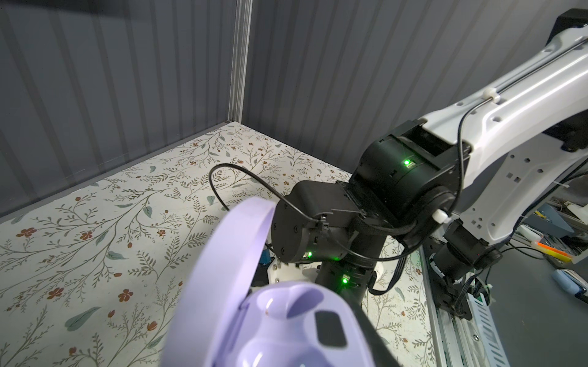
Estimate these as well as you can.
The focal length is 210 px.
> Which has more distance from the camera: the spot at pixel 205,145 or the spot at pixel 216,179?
The spot at pixel 205,145.
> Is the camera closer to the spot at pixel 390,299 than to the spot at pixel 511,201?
Nope.
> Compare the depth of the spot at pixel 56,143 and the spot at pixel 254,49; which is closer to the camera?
The spot at pixel 56,143.
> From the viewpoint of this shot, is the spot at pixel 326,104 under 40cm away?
Nope.
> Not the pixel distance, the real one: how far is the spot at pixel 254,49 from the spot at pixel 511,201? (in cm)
About 77.3cm.
